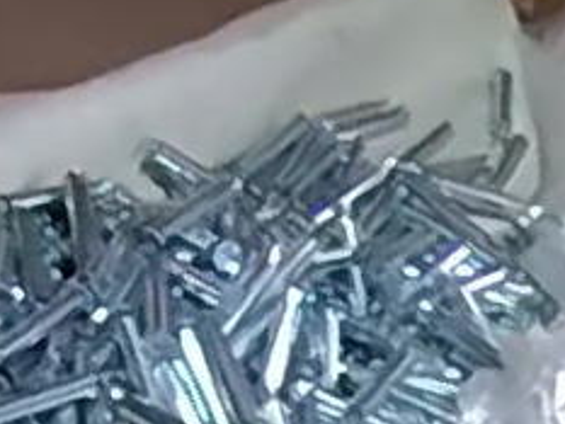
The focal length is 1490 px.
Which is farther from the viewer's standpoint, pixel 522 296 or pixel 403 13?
pixel 403 13

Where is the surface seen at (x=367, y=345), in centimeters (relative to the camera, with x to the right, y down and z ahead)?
(3.4, 5.4, 60.7)

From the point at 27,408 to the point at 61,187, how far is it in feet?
0.39

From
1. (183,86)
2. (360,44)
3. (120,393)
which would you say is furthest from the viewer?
(360,44)

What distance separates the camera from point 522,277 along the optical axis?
2.151 ft

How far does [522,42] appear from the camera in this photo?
2.738 feet

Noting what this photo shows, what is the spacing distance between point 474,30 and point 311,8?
103 mm

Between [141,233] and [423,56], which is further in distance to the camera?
[423,56]

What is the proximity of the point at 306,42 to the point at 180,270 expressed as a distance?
18.4 cm

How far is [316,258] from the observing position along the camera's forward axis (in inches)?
24.28

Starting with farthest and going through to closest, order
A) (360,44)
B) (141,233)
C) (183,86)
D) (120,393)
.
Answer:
(360,44) → (183,86) → (141,233) → (120,393)

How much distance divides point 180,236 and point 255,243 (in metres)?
0.03

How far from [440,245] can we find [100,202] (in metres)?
0.15

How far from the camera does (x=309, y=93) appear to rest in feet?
2.41

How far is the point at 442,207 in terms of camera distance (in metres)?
0.70

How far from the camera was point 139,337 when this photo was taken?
0.56 metres

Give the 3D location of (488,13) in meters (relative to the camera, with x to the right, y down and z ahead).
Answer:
(0.109, -0.106, 0.823)

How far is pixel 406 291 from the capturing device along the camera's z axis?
0.63 metres

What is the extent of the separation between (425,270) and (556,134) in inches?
6.17

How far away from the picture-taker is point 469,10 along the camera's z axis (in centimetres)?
81.0

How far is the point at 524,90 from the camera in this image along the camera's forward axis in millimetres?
816

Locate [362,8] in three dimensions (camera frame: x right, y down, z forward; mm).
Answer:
(40, -103, 770)

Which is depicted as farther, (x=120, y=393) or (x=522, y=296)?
(x=522, y=296)
